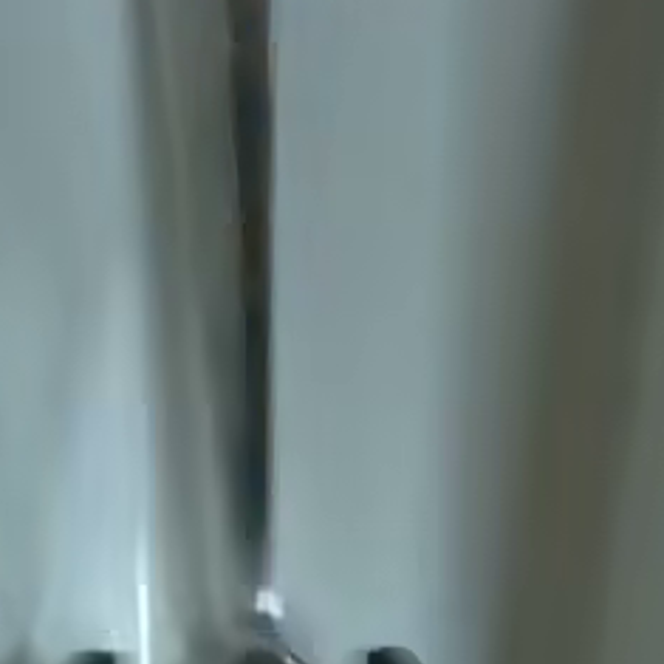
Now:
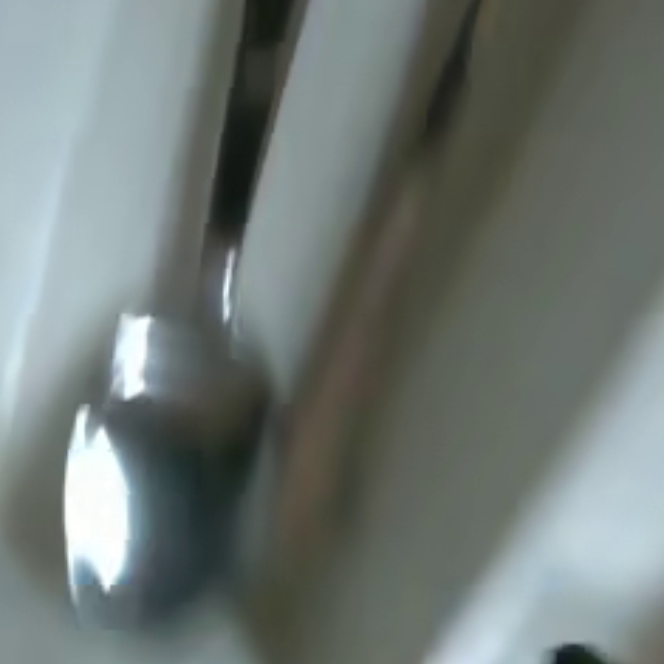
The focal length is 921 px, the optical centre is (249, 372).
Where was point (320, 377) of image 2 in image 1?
out of view
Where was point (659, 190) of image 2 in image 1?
out of view
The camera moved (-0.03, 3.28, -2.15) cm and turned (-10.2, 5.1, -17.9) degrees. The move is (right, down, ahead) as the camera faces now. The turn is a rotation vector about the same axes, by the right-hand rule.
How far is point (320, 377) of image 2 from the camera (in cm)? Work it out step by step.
Same point in image 1: out of view, so can't triangulate
Depth by eye: about 18.5 cm
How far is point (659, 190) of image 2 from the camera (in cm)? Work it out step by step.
Same point in image 1: out of view, so can't triangulate
Depth by eye: about 16.5 cm
